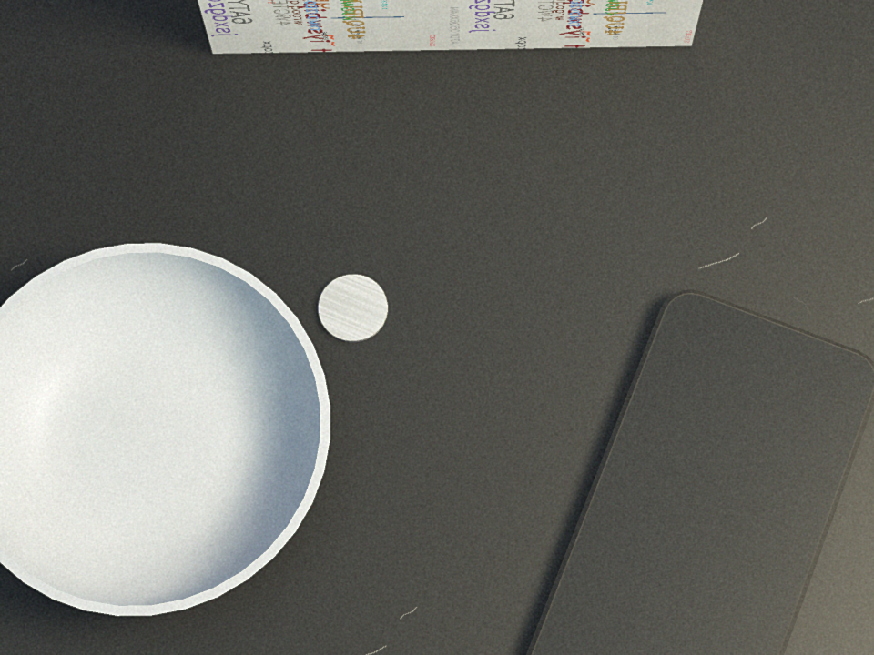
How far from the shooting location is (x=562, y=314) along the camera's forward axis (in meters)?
0.73

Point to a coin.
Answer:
(352, 307)

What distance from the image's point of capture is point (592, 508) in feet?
2.32

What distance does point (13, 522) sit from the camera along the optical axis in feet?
2.29

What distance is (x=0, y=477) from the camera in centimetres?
70.5

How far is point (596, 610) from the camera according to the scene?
27.48 inches

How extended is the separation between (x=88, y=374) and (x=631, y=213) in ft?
0.60

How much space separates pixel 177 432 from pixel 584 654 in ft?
0.48

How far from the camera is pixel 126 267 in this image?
0.71 meters

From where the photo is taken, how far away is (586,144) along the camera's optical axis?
0.75 metres

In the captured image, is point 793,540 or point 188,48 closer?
point 793,540

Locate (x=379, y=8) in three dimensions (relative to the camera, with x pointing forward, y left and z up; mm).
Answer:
(722, 19, 102)

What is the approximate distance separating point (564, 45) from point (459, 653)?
0.21m

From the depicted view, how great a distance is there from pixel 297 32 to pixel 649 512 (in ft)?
0.64

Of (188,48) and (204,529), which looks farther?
(188,48)

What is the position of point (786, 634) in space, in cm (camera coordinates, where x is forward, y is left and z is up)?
(69.6, -10.8, -9.5)

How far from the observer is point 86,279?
71.3 cm
